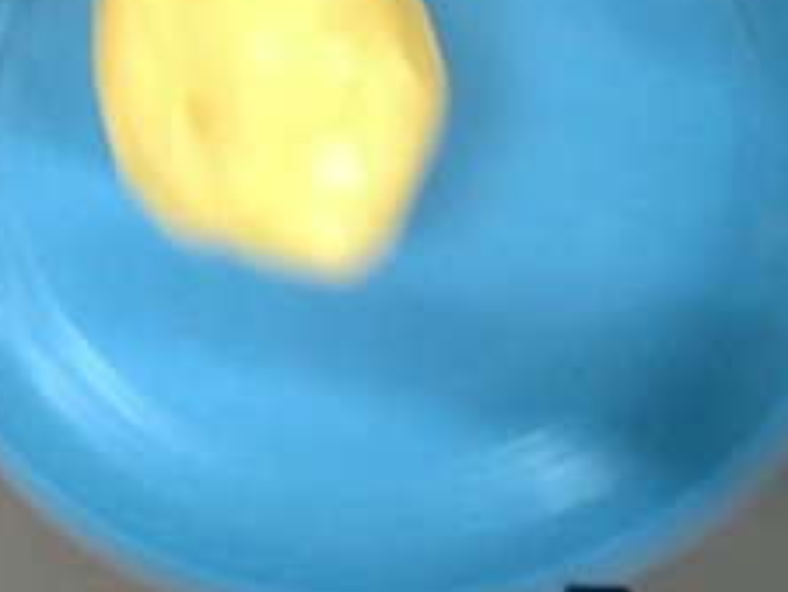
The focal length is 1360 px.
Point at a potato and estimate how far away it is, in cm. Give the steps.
Position in the image: (264, 19)
Endpoints: (95, 34), (431, 26)
Size in pixels = sqrt((431 - 95)**2 + (34 - 26)**2) = 336 px
Actual size ~ 5.8 cm
Distance = focal length * actual size / size in pixels = 1360 * 5.8 / 336 = 23.5 cm
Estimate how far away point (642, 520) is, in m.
0.296
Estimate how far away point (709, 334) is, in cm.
28.5
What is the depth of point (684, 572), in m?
0.319
